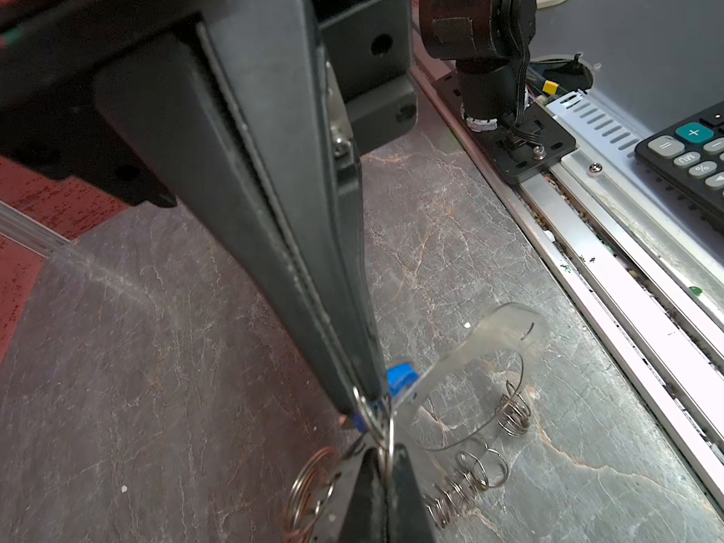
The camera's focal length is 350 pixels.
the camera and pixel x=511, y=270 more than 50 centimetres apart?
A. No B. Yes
A. No
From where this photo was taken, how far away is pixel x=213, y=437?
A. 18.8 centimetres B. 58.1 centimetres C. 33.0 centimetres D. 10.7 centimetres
C. 33.0 centimetres
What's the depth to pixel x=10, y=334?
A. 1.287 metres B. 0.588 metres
B. 0.588 metres
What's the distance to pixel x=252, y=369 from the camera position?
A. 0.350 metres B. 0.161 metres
A. 0.350 metres
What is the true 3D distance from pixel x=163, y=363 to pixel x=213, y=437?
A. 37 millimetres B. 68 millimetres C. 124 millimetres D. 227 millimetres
C. 124 millimetres
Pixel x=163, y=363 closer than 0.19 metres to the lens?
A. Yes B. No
B. No
